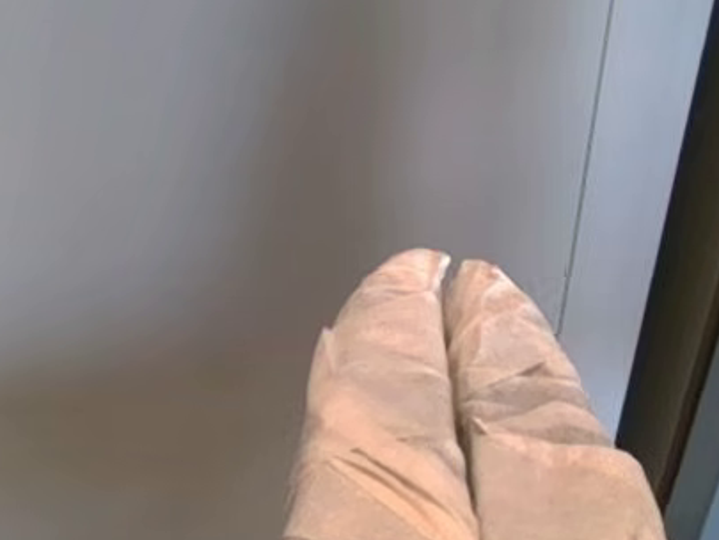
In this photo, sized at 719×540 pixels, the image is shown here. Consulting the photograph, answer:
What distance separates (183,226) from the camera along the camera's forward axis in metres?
0.662

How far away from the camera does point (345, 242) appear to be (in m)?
0.710

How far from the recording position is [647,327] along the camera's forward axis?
36.43 inches

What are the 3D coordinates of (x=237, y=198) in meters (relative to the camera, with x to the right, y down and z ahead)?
(-0.071, -0.040, 0.662)

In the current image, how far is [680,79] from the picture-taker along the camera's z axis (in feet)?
2.373

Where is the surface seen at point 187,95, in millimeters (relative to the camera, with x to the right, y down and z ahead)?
(-90, -89, 609)

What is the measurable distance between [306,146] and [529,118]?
0.456 ft

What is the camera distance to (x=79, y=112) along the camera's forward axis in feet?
1.947

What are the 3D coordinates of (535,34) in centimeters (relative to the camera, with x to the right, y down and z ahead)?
(9.5, -12.9, 66.1)

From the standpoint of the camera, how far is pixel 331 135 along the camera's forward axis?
0.657 meters

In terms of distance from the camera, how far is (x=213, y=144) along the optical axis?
0.634 meters

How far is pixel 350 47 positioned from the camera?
624 millimetres

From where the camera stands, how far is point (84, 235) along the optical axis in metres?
0.643
